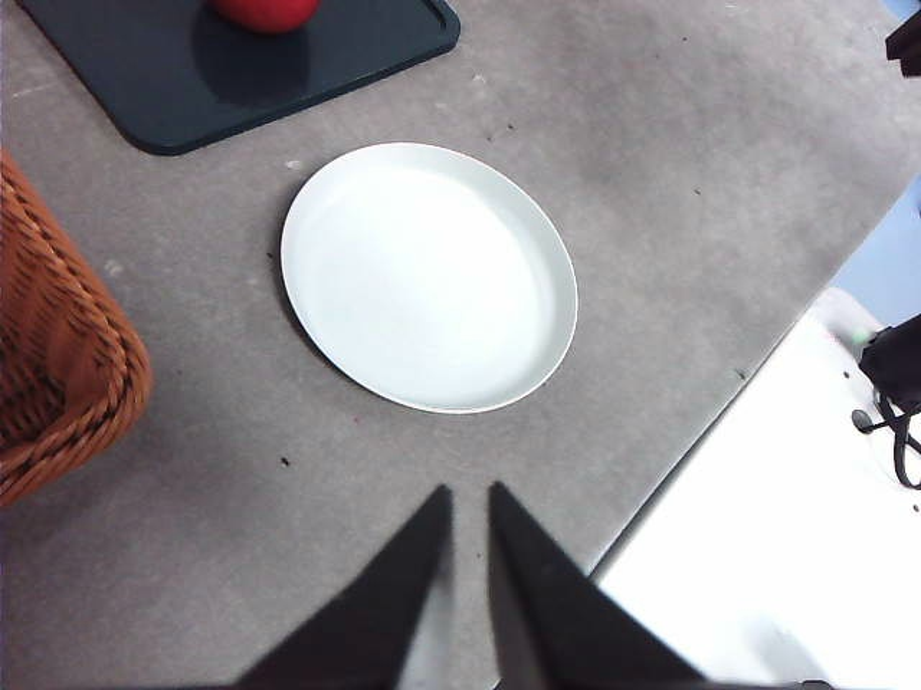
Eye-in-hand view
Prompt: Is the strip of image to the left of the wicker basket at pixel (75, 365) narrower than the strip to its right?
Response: yes

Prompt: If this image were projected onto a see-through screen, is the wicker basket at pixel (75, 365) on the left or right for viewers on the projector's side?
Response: left

